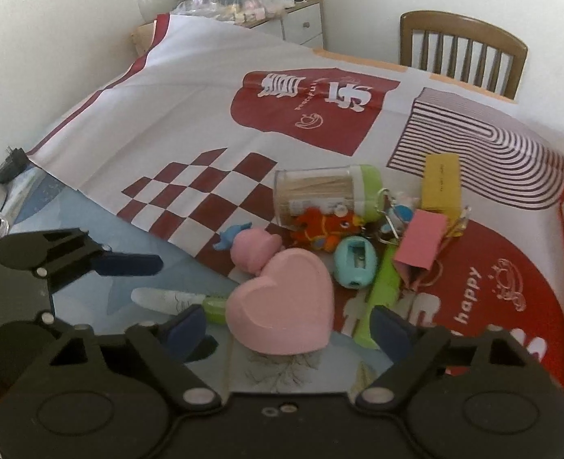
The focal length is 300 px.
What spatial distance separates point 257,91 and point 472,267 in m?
0.369

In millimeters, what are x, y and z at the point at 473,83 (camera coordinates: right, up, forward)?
(694, 541, 852)

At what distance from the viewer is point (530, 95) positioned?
73.7 cm

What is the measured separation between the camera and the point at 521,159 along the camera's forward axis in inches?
10.14

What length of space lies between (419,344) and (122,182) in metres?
0.355

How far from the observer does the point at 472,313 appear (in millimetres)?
173

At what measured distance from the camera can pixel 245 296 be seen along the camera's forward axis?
0.176m

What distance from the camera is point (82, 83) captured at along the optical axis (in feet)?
2.081

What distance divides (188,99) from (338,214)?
35.8 centimetres

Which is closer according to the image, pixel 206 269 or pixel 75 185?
pixel 206 269

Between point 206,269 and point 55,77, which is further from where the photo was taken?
point 55,77

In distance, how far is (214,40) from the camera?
0.591 metres

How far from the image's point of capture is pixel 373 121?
1.086 feet

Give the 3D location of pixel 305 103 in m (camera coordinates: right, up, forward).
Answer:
(0.030, 0.164, 0.371)

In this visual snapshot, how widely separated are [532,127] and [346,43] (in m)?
0.937

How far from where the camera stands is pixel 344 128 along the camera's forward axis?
0.329 m

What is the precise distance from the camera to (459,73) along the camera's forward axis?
0.854 meters

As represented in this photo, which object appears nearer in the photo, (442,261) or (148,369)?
(148,369)

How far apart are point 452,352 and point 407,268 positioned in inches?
4.81

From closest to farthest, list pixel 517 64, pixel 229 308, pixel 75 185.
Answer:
pixel 229 308 < pixel 75 185 < pixel 517 64

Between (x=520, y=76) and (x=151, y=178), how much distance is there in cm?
111.5

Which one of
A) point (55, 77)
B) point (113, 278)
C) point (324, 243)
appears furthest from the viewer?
point (55, 77)

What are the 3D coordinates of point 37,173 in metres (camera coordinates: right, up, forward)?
(-0.445, 0.105, 0.410)
